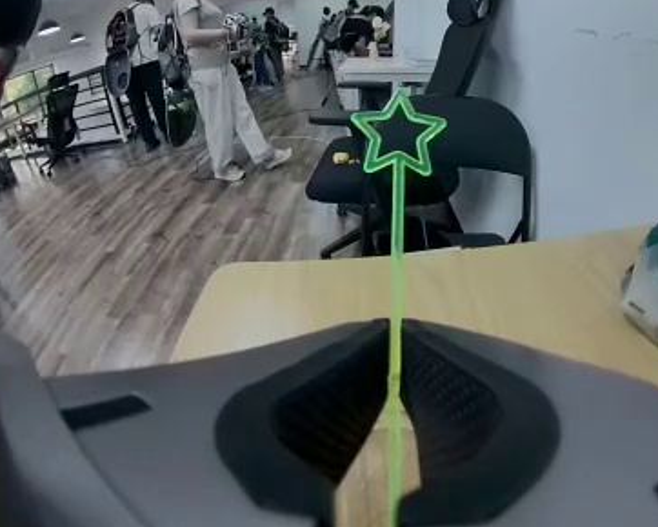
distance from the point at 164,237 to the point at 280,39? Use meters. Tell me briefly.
Close to 4.07 metres.
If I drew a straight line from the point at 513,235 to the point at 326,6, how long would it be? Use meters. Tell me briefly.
About 4.74 metres, straight-line.
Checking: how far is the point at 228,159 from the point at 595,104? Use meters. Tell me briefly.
Best guess: 2.20 metres.
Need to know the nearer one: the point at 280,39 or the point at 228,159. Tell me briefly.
the point at 228,159
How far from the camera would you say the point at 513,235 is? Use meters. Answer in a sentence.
I'd say 0.69 metres.
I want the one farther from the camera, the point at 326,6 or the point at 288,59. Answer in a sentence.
The point at 288,59, it's more distant.
